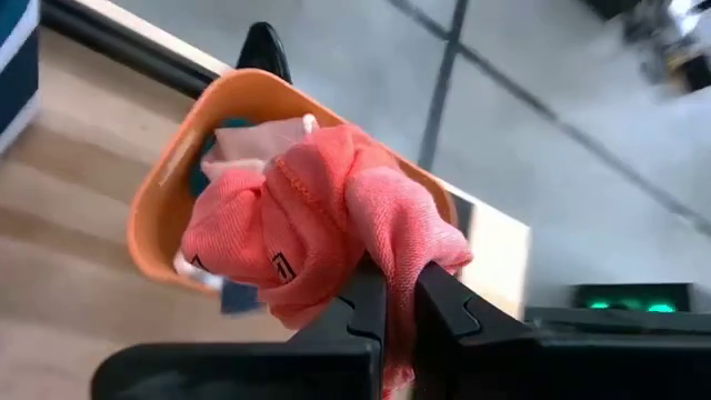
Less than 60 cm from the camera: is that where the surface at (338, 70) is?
No.
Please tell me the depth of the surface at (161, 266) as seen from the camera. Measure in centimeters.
20.6 cm.
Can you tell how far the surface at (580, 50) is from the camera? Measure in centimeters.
Close to 246.2 cm.
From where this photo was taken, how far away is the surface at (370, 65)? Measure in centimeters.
I'd say 150.5 cm.
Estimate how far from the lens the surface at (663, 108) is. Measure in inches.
It's roughly 114.9 in from the lens.
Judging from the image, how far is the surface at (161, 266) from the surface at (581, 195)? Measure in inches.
It comes to 92.0 in.
